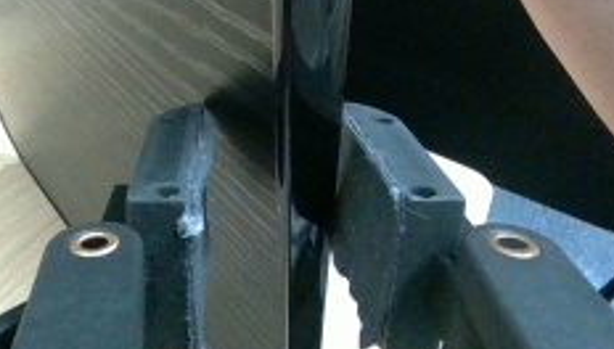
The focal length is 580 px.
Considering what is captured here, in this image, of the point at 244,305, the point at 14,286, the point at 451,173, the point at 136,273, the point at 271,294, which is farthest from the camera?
the point at 451,173

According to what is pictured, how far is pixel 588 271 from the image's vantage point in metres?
1.52

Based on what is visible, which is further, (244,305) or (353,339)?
(353,339)

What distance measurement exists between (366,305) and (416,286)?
10mm

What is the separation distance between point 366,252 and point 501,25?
112.7 centimetres

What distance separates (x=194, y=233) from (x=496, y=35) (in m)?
1.15

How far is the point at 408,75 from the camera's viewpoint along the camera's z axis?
4.003 ft

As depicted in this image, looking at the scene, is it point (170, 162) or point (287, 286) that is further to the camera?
point (287, 286)

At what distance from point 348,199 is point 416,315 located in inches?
0.87

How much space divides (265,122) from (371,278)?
29 mm

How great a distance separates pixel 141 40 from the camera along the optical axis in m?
0.13

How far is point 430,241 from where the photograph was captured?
0.268 ft

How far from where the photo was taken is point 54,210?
0.36m

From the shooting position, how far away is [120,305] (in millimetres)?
61

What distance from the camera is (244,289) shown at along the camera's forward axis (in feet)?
0.46

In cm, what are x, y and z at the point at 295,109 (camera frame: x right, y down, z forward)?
(-0.2, -1.0, 8.8)

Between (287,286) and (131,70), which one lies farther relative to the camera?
(131,70)

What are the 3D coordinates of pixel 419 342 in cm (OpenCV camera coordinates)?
(1.6, 2.4, 8.7)

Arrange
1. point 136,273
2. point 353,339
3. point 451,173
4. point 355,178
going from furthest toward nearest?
point 451,173, point 353,339, point 355,178, point 136,273

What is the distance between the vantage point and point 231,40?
9.0 centimetres

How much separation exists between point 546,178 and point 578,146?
0.10 m

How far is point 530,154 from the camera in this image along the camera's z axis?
1.28 metres

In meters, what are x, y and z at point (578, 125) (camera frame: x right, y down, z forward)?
(0.523, -0.099, 1.214)
